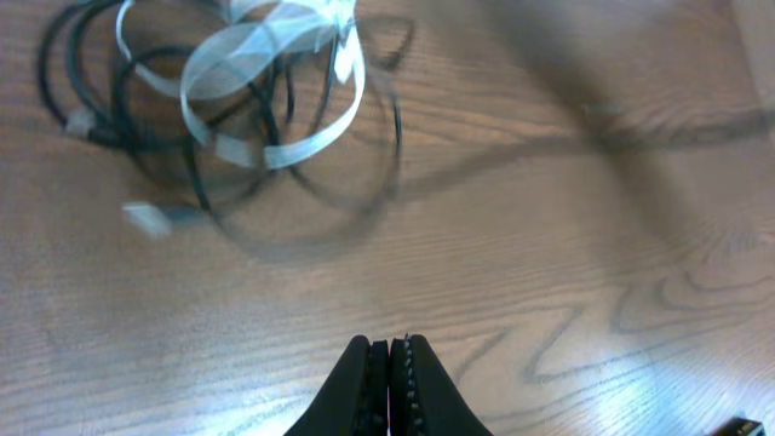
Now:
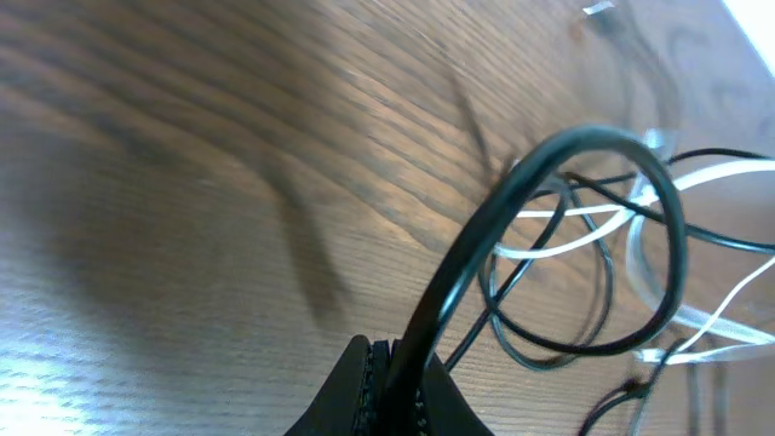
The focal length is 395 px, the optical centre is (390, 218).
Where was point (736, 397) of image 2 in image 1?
[599, 189]
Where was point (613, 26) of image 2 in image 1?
out of view
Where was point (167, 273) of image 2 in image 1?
out of view
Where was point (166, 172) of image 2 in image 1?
out of view
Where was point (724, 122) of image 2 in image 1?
out of view
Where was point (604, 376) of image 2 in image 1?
[399, 205]
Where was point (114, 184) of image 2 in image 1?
out of view
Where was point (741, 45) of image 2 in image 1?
out of view
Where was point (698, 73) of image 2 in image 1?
out of view
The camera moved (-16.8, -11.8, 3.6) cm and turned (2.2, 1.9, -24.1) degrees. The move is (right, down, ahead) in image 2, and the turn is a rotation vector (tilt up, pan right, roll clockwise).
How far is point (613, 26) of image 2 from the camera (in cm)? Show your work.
Same point in image 1: out of view, so can't triangulate
Estimated depth: about 31.0 cm
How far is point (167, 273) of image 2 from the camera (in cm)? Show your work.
Same point in image 1: out of view, so can't triangulate
Estimated depth: about 14.8 cm
